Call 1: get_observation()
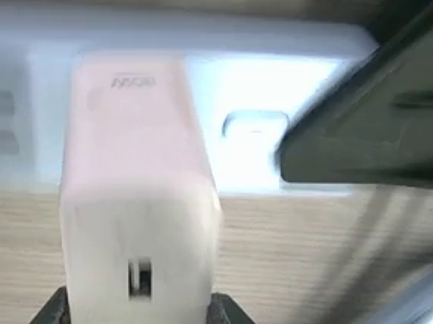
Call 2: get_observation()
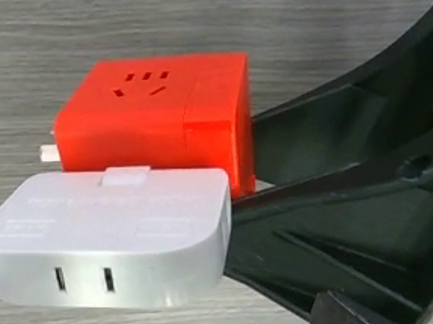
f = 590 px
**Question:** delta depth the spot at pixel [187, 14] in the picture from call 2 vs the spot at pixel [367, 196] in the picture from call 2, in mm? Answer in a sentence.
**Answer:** Seen from the camera, the spot at pixel [187, 14] in the picture from call 2 lies further off than the spot at pixel [367, 196] in the picture from call 2 by about 128 millimetres.

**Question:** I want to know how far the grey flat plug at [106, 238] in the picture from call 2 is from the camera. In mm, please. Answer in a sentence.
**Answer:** Relative to the camera, the grey flat plug at [106, 238] in the picture from call 2 sits at a depth of 142 millimetres.

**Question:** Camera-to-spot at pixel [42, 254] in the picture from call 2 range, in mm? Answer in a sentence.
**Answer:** The range from the camera to the spot at pixel [42, 254] in the picture from call 2 is 138 millimetres.

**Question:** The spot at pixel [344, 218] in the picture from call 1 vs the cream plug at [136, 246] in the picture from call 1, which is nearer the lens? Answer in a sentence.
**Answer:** Comparing the spot at pixel [344, 218] in the picture from call 1 and the cream plug at [136, 246] in the picture from call 1, the smaller distance from the camera belongs to the cream plug at [136, 246] in the picture from call 1.

